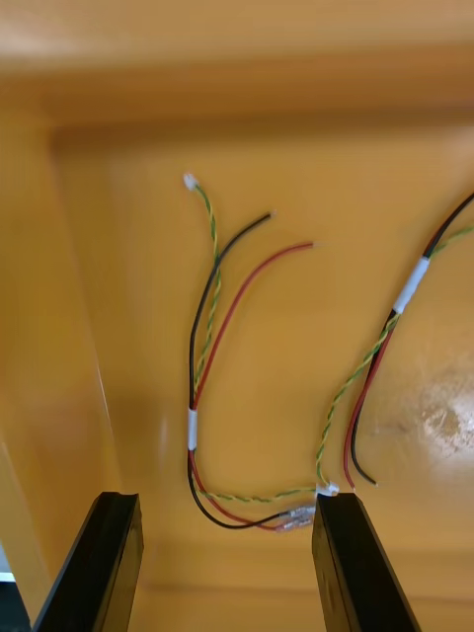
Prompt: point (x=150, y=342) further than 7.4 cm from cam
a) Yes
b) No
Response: a

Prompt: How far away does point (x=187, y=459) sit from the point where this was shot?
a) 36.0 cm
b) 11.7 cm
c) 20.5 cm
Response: c

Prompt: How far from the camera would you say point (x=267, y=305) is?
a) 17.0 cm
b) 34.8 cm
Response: a

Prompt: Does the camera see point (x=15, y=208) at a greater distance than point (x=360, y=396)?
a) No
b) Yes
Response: a

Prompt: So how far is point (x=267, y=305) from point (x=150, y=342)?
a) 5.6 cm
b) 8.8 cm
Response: a

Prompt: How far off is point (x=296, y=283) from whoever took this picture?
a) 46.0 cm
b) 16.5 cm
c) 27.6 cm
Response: b

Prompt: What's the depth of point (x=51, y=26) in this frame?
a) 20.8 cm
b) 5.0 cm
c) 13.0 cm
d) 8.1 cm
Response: d

